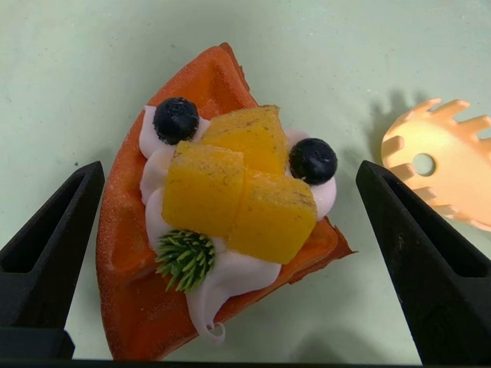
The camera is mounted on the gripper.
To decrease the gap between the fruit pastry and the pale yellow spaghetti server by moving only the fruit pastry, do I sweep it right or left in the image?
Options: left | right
right
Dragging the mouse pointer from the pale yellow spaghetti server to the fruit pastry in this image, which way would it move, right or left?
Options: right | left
left
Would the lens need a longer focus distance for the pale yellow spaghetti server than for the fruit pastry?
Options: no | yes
yes
